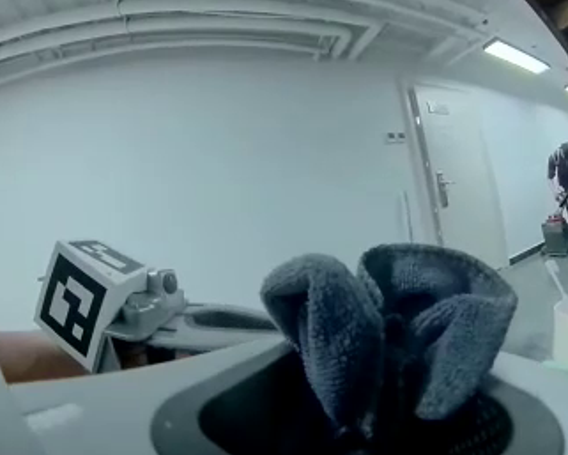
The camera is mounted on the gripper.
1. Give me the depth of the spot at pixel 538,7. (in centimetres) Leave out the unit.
77.9
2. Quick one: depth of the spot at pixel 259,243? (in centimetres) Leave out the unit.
186.3
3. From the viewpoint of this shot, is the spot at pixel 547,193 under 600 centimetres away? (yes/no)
yes
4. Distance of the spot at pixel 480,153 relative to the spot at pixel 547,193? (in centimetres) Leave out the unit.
152.4
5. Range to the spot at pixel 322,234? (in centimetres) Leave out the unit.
193.8
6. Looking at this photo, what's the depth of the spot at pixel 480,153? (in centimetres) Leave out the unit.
225.7
